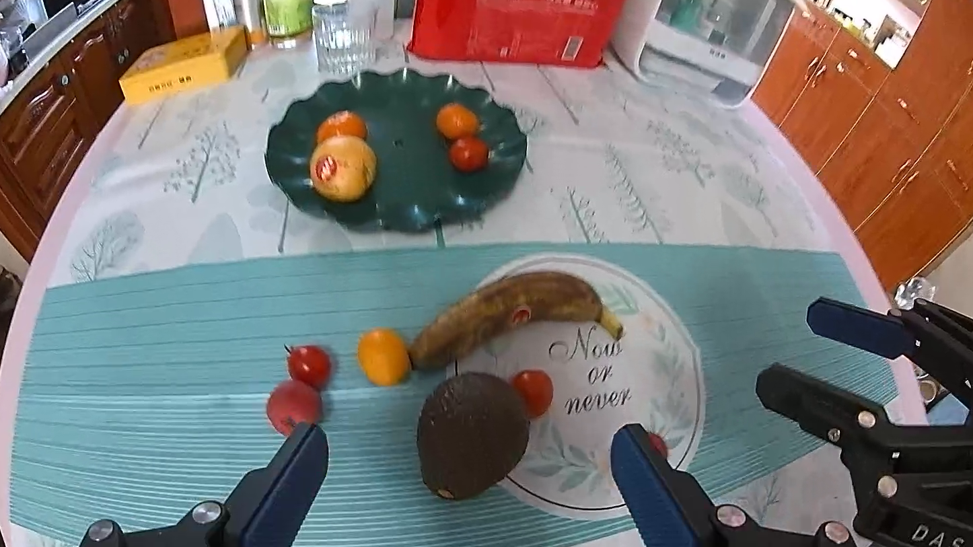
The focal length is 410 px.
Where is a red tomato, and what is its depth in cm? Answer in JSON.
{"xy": [532, 384], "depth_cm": 25.2}
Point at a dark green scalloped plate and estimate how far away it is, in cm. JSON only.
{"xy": [416, 190], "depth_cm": 34.0}
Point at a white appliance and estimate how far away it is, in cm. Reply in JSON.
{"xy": [704, 19], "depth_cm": 42.0}
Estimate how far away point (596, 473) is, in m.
0.249
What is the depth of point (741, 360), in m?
0.306
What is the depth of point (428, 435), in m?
0.206
